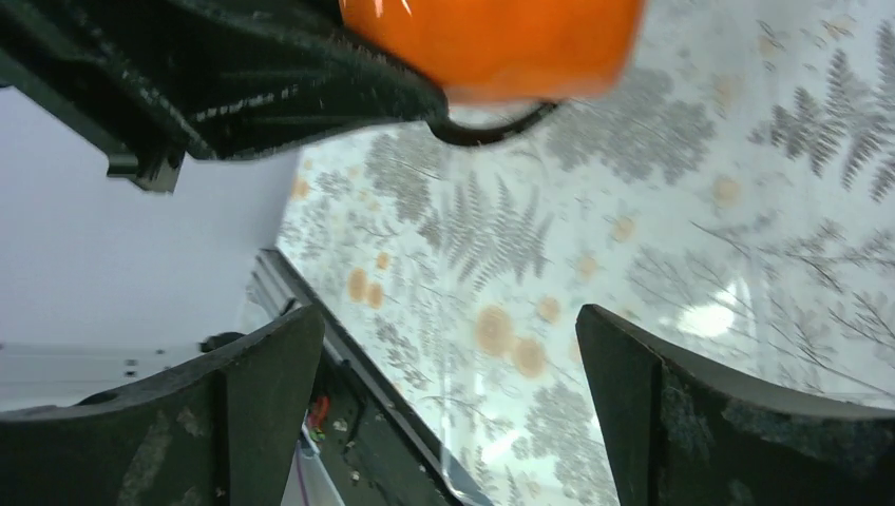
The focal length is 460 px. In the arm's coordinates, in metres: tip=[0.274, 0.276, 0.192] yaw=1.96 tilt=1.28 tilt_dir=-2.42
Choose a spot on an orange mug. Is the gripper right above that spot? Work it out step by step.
Orange mug: at (501, 50)
Where the gripper would land: (678, 340)
Error right in the image ≈ 0.041 m (measured in the arm's xy plane; from this camera angle, the point appears left of the landing spot)
Error up in the image ≈ 0.070 m
Image right, in the arm's axes = (cos(yaw), sin(yaw)) = (cos(1.96), sin(1.96)) = (-0.379, 0.925)
Image up, in the arm's axes = (-sin(yaw), cos(yaw)) = (-0.925, -0.379)
Move = error right * image right + error up * image up = 0.041 * (-0.379, 0.925) + 0.070 * (-0.925, -0.379) = (-0.080, 0.011) m
Target = tip + move = (0.274, 0.276) + (-0.080, 0.011) = (0.194, 0.287) m
Distance to move = sqrt((-0.080)^2 + 0.011^2) = 0.081 m
Lined up (within 0.02 m)? 0.081 >= 0.02, so no
